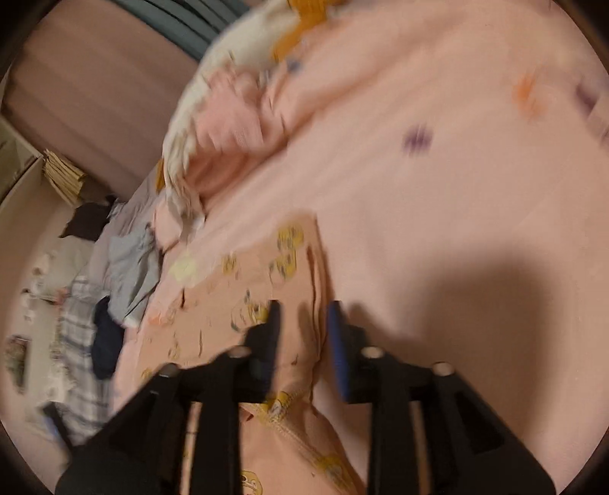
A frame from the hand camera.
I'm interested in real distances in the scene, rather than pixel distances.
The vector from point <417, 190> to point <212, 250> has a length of 0.254 metres.
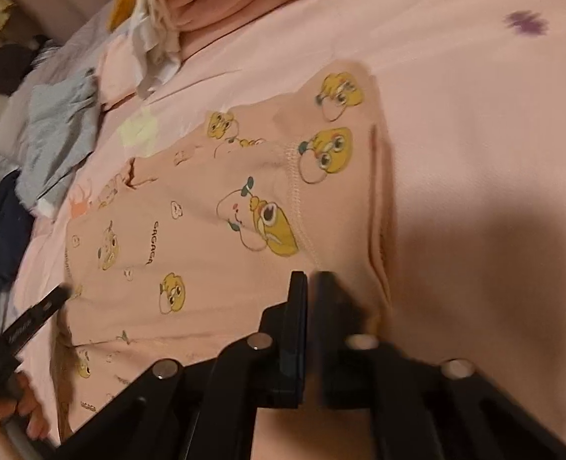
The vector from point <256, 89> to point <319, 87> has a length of 0.068 metres.
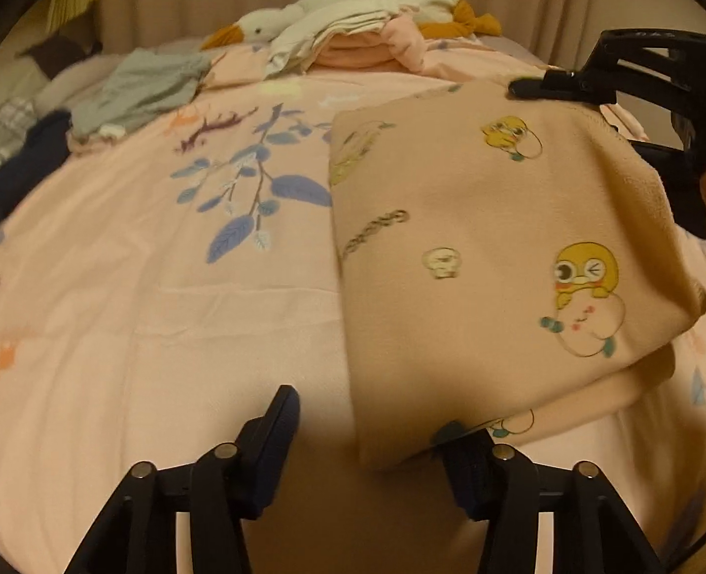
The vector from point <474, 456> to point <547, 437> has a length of 0.060 metres.
